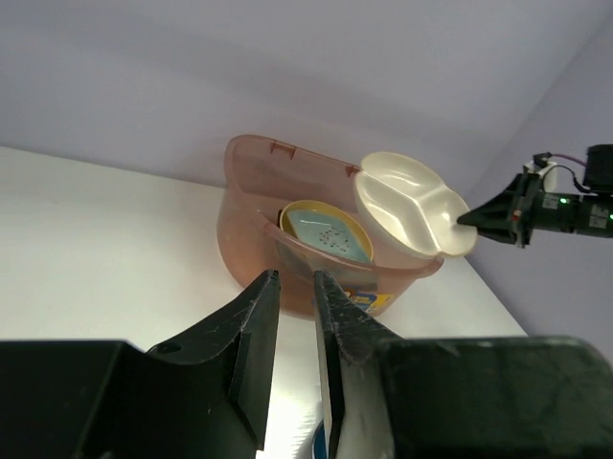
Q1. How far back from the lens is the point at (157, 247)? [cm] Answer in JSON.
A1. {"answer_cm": 59.3}

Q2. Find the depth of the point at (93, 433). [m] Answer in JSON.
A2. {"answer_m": 0.032}

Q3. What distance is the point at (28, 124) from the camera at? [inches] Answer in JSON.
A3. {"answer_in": 24.2}

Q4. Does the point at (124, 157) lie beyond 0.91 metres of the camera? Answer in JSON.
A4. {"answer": false}

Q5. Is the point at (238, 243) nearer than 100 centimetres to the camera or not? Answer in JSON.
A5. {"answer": true}

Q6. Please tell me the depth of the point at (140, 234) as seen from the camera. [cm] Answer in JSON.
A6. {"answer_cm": 59.9}

